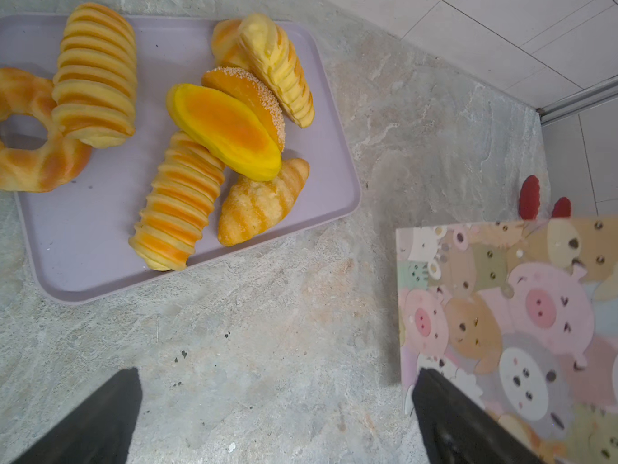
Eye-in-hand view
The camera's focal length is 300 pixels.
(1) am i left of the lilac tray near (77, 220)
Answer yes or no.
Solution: No.
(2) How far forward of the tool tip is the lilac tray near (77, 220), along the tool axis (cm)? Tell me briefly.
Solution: Looking down the gripper's axis, the fingertips are behind the lilac tray near (77, 220) by 19.6cm.
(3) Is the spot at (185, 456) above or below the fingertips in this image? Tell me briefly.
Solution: The spot at (185, 456) appears below the fingertips in the image.
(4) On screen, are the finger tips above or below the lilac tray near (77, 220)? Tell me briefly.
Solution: In the image, the finger tips are below the lilac tray near (77, 220).
